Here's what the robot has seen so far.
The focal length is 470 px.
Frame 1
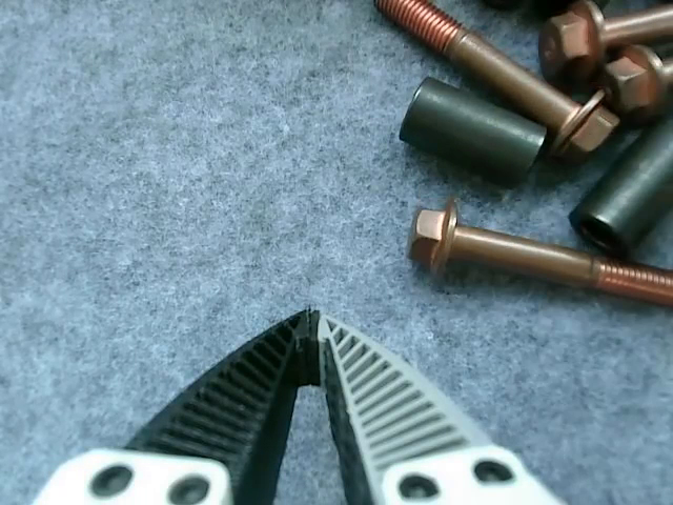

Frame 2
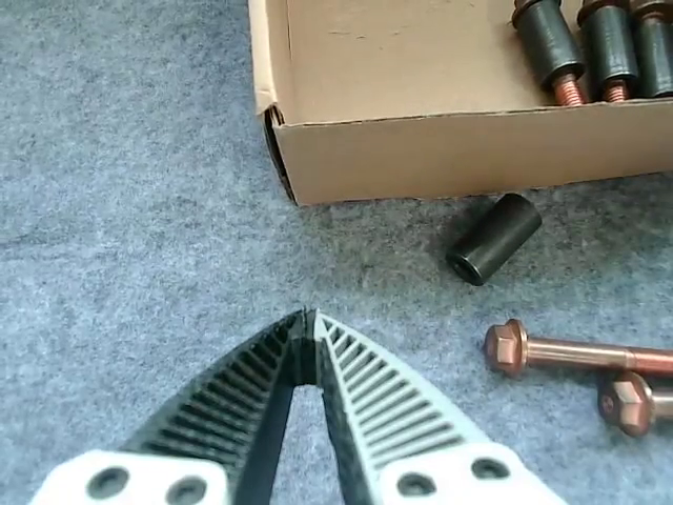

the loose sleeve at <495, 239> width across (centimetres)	1.7
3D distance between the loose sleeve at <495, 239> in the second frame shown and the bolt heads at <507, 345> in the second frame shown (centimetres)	3.7
